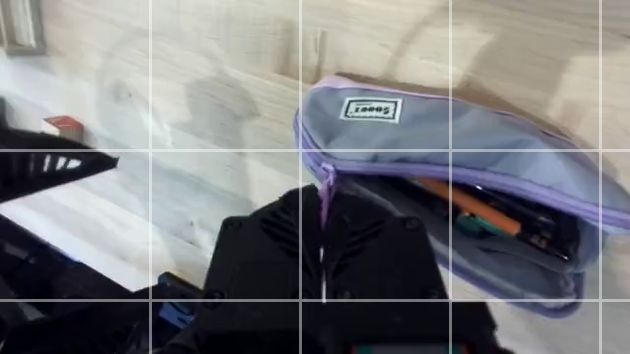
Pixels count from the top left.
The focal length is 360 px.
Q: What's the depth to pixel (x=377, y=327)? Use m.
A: 0.096
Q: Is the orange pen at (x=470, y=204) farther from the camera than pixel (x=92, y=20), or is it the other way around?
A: pixel (x=92, y=20)
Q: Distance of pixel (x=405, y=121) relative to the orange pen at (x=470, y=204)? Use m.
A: 0.073
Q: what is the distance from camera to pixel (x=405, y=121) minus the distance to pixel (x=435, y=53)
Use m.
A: -0.040
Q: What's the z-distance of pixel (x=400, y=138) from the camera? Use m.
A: 0.224
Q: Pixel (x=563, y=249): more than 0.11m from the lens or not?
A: Yes
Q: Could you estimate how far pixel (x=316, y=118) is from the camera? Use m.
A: 0.238
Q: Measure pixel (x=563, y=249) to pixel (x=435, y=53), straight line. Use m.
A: 0.163
